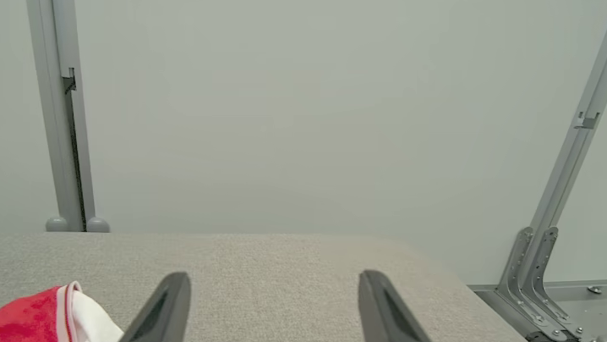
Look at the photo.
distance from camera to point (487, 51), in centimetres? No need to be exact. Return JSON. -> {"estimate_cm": 85}
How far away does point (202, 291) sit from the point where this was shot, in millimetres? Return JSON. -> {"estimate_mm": 347}
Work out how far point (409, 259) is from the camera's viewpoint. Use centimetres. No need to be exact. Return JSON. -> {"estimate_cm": 50}
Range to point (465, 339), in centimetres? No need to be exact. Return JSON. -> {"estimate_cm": 35}
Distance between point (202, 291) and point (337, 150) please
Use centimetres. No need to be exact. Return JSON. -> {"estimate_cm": 54}
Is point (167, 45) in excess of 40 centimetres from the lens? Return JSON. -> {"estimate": true}
